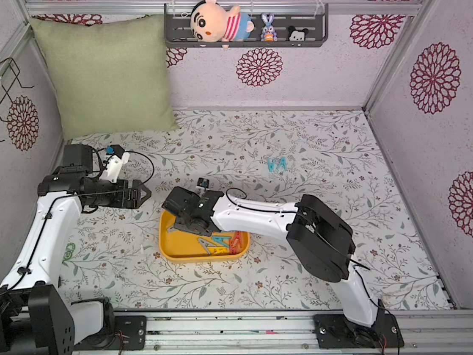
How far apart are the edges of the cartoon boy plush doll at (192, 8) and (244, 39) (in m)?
0.17
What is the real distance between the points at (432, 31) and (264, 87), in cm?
54.6
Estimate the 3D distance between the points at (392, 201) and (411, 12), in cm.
58.7
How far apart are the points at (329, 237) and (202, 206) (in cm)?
25.6
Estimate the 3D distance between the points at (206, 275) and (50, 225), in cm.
48.8
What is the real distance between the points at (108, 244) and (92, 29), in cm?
63.8
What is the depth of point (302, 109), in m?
1.27
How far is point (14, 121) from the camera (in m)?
0.93
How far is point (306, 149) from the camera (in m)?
1.12
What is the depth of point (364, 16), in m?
1.01
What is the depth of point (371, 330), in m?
0.63
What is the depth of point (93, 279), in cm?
83.6
